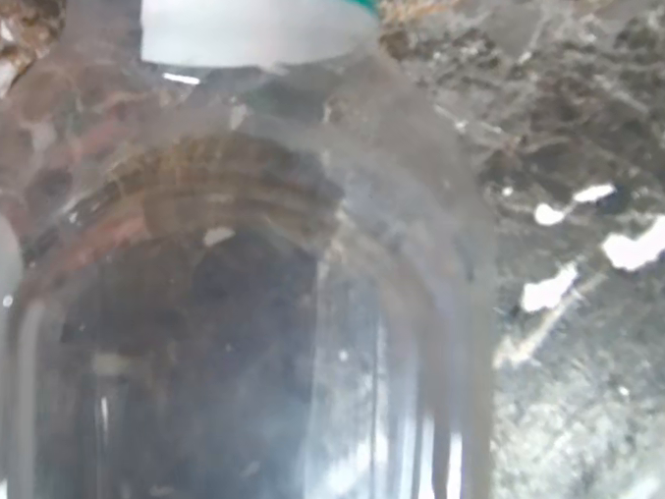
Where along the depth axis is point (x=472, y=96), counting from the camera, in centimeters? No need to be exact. roughly 13 cm
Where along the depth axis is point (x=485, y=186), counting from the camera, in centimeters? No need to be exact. roughly 13 cm
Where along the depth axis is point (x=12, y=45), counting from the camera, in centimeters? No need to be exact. roughly 11 cm
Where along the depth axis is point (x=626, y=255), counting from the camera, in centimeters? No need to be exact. roughly 14 cm
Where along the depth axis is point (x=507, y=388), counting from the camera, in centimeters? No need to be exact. roughly 13 cm
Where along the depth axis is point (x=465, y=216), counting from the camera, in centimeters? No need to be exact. roughly 13 cm
